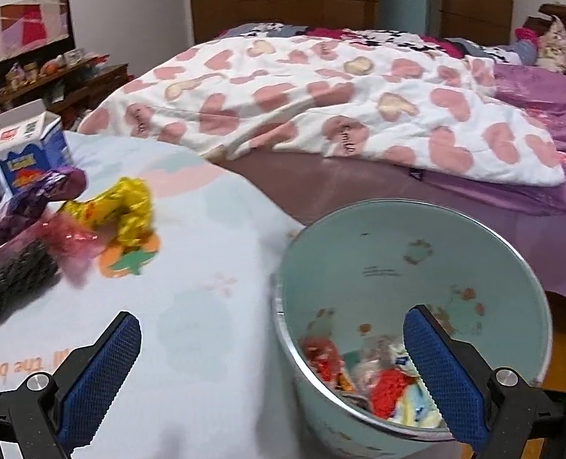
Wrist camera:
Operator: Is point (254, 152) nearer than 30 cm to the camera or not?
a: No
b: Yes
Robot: a
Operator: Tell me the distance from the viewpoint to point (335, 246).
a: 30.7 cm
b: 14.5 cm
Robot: a
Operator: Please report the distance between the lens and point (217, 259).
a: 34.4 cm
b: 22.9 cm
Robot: b
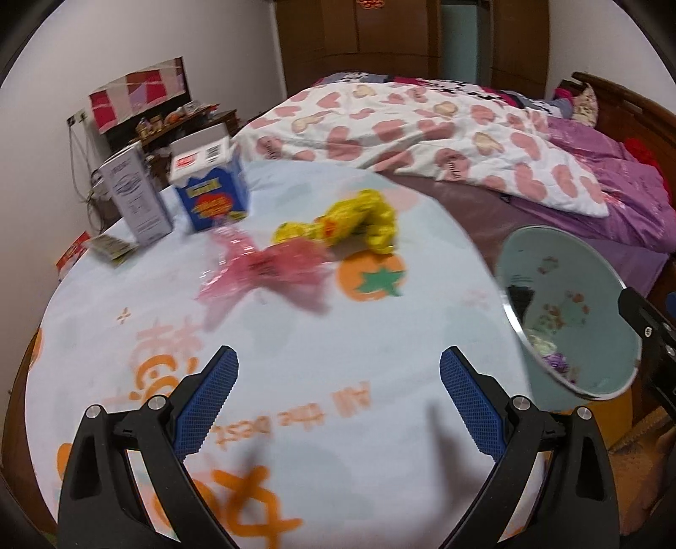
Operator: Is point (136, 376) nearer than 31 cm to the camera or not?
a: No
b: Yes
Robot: b
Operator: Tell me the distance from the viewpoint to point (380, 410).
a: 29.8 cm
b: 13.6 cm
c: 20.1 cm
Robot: b
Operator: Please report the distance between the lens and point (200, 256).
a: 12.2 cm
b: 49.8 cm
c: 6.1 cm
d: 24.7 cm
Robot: d
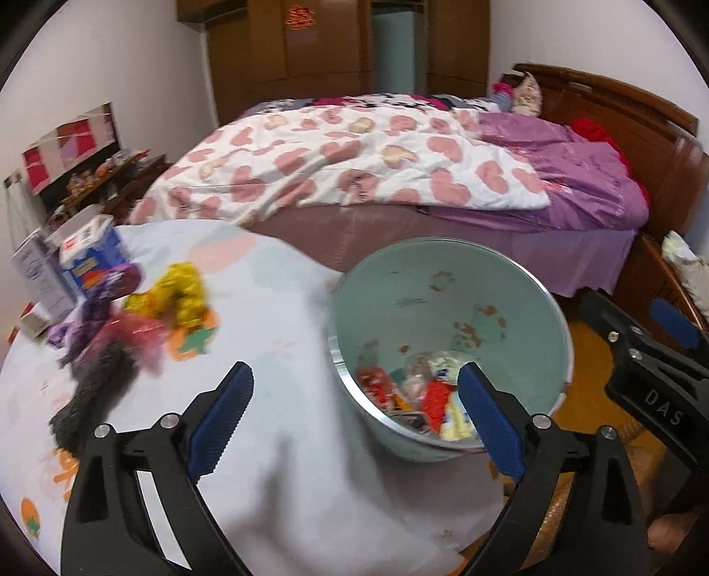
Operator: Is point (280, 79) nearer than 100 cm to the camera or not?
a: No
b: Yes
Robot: a
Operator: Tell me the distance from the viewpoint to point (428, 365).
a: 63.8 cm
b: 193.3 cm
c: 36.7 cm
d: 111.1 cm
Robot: c
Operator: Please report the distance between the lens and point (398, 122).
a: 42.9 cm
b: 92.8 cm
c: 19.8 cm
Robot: b
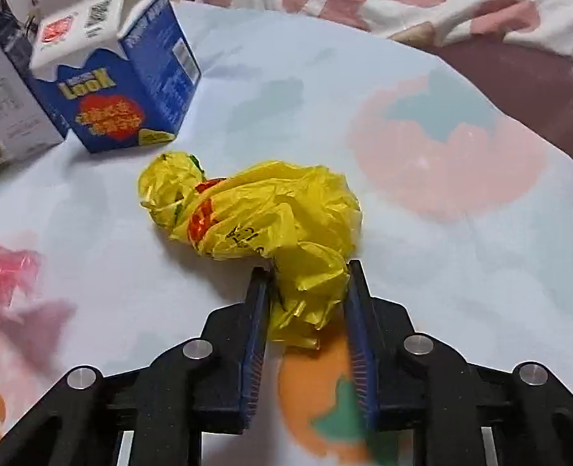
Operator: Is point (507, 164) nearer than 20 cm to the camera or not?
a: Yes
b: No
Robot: a
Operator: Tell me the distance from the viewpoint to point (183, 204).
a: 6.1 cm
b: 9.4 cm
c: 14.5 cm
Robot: c
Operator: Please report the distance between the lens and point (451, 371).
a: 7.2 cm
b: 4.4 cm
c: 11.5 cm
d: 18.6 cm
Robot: a
